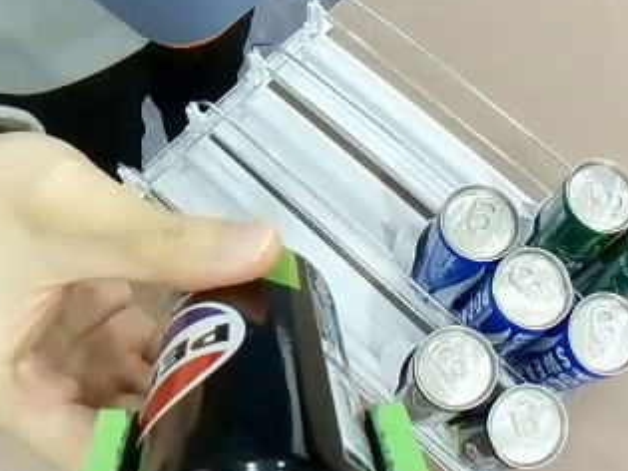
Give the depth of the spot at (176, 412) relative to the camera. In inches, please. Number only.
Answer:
5.0
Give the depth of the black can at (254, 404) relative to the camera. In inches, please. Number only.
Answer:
4.9
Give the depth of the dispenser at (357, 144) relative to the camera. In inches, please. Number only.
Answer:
23.8
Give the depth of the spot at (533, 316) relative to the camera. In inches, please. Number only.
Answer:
16.5
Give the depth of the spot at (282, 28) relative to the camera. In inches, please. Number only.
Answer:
67.6
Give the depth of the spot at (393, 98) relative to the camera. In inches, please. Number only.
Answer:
24.3
